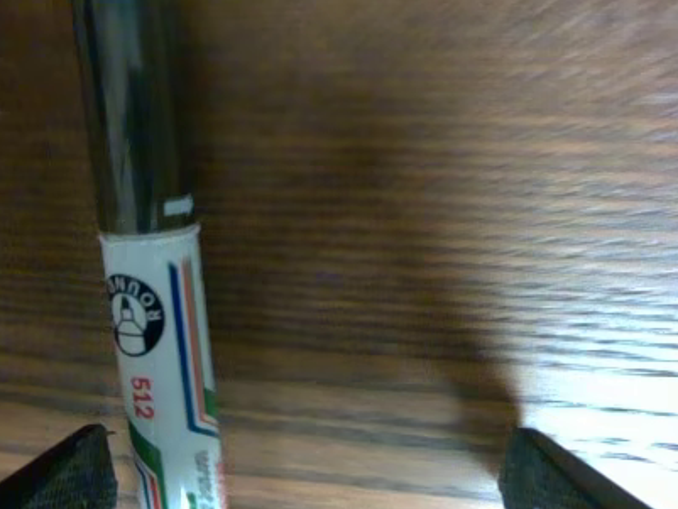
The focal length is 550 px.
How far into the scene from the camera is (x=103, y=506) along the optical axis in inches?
3.53

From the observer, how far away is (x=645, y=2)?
3.23 inches

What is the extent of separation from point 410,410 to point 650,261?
4.7cm

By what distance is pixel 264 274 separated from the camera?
9.5 cm

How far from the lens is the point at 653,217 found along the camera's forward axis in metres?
0.089

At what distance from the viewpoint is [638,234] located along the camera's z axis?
0.090 metres

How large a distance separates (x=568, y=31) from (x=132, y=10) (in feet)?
0.208

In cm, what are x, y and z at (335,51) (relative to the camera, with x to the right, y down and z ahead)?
(-0.1, -3.2, 8.6)

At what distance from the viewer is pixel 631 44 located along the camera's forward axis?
8.3cm

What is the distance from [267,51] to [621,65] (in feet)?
0.177

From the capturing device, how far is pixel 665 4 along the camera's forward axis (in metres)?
0.082

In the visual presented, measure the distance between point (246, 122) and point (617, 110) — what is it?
0.058m

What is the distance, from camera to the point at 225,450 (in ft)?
0.343

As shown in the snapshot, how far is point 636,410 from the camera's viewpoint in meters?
0.097

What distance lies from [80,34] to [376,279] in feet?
0.191

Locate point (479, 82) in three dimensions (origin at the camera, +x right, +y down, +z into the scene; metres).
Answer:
(0.022, -0.027, 0.086)

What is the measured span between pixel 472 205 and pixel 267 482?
6.5 centimetres

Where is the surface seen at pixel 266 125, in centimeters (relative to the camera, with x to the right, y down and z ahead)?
(-1.2, -2.1, 8.9)
